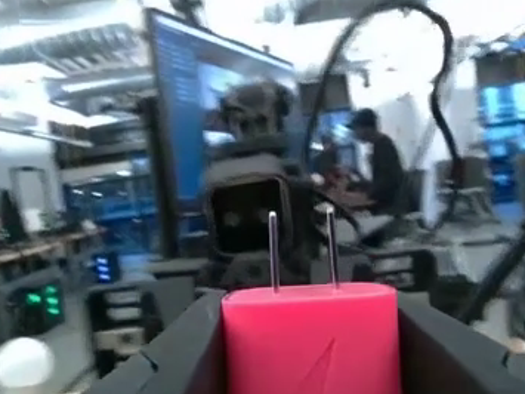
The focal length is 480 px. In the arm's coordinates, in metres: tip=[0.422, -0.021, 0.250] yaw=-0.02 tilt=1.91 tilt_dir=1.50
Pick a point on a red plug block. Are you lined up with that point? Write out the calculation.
Red plug block: pixel (311, 384)
Where the gripper would land if lowered vertically: (304, 308)
Offset right in the image ≈ -0.001 m
Offset up in the image ≈ -0.025 m
Image right, in the arm's axes = (cos(yaw), sin(yaw)) = (cos(-0.02), sin(-0.02)) = (1.000, -0.020)
Image up, in the arm's axes = (-sin(yaw), cos(yaw)) = (0.020, 1.000)
Move = offset right × image right + offset up × image up = -0.001 × (1.000, -0.020) + (-0.025) × (0.020, 1.000) = (-0.002, -0.025) m
New position = tip + move = (0.422, -0.021) + (-0.002, -0.025) = (0.420, -0.046) m
Distance to move = √((-0.002)² + (-0.025)²) = 0.025 m
Lined up (within 0.02 m)? 0.025 ≥ 0.02, so no
